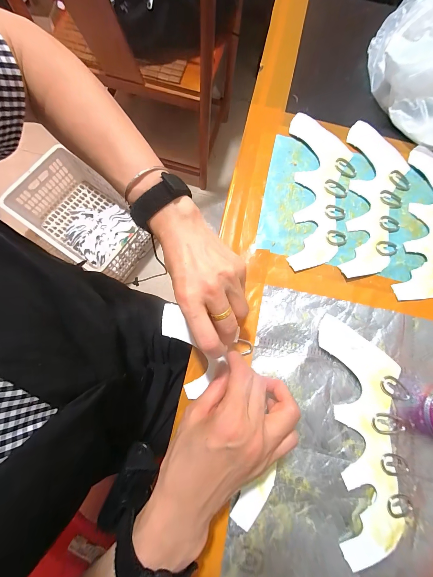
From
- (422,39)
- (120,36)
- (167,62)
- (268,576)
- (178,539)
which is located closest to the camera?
(178,539)

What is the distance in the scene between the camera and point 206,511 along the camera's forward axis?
19.1 cm

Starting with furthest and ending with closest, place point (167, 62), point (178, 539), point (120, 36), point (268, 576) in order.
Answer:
point (167, 62)
point (120, 36)
point (268, 576)
point (178, 539)

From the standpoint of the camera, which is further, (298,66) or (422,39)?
(298,66)

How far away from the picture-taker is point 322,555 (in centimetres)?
24.6

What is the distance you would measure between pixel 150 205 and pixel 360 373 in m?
0.29

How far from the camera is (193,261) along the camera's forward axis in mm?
215

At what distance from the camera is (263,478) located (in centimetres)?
24.9

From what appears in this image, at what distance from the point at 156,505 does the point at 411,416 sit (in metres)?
0.27

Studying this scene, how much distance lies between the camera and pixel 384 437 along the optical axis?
26.3 cm

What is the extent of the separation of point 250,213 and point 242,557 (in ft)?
1.18

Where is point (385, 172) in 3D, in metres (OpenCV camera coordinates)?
(0.231, -0.161, 0.329)

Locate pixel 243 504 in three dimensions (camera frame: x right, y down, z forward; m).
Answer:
(0.026, 0.210, 0.246)

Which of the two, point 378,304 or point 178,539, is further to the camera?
point 378,304

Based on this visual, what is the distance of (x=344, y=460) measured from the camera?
0.26 meters

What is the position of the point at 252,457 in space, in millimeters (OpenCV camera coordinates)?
(27, 127, 189)

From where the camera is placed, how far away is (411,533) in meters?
0.25

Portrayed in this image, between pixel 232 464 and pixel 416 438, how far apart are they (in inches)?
8.74

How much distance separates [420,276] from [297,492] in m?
0.28

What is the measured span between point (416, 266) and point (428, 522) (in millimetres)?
267

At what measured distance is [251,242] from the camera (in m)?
0.30

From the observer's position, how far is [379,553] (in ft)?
0.77

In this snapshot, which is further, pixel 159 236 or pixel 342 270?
pixel 342 270
